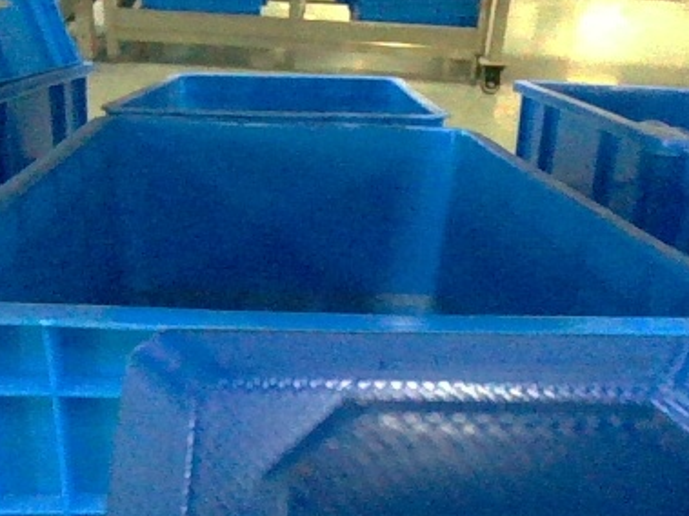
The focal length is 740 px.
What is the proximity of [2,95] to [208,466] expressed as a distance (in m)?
0.748

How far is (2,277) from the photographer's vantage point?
0.344m

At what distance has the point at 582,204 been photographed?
411 mm

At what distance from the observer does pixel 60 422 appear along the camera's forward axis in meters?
0.239

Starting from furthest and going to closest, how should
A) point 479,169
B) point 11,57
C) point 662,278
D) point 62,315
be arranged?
point 11,57 → point 479,169 → point 662,278 → point 62,315

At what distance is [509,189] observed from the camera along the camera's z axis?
20.28 inches

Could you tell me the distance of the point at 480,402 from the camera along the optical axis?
0.323 ft

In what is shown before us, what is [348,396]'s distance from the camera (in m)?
0.093

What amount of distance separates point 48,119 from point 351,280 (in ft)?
1.554

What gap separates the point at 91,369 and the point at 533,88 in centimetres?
88.2

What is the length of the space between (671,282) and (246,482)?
28.3 centimetres

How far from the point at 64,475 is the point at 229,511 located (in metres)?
0.191

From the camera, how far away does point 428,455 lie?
0.089 metres

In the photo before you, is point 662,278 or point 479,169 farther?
point 479,169

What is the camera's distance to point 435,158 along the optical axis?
0.645 metres

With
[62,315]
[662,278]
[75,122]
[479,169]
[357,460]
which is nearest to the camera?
[357,460]

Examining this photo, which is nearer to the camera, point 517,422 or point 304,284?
point 517,422

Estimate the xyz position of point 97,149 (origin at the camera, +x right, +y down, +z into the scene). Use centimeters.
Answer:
(-18.8, -8.2, 55.8)

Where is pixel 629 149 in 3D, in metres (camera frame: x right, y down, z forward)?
(0.268, -0.101, 0.709)

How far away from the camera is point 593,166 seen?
31.58 inches

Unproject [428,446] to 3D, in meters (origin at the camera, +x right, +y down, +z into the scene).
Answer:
(0.010, 0.024, 0.091)

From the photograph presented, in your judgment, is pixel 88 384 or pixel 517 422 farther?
pixel 88 384

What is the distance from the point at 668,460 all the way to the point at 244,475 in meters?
0.053
